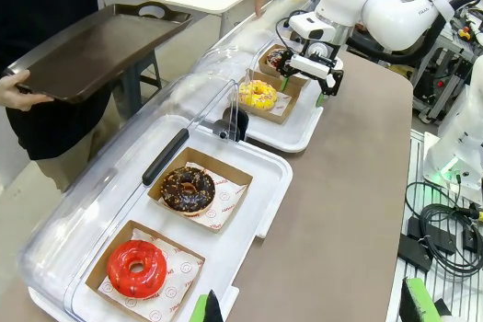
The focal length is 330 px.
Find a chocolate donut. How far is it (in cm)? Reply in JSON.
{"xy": [188, 189], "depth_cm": 55.7}
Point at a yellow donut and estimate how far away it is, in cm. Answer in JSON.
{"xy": [258, 94], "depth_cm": 75.2}
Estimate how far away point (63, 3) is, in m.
0.47
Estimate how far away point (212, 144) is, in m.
0.64
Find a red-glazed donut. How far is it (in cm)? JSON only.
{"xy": [141, 284], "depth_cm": 43.8}
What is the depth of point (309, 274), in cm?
54.8
